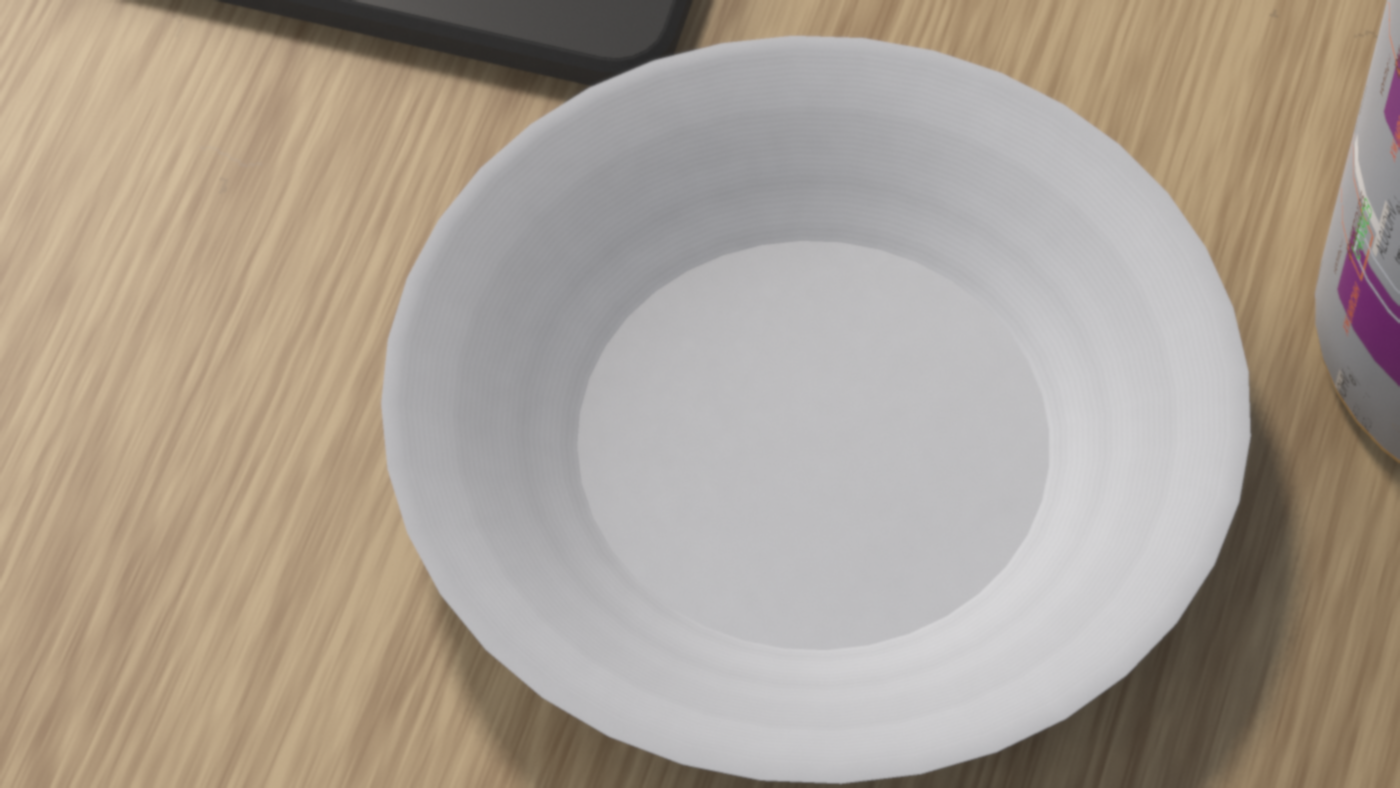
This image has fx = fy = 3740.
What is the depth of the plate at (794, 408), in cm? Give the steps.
Physical size ≈ 14.0 cm
Endpoints: (382, 392), (1249, 426)
Size in the image = sqrt((1249 - 382)^2 + (426 - 392)^2) = 868 px
Depth = focal length * physical size / size in the image = 3740 * 14.0 / 868 = 60.3 cm
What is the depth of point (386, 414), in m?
0.603
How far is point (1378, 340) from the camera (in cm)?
59.8
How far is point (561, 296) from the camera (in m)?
0.627
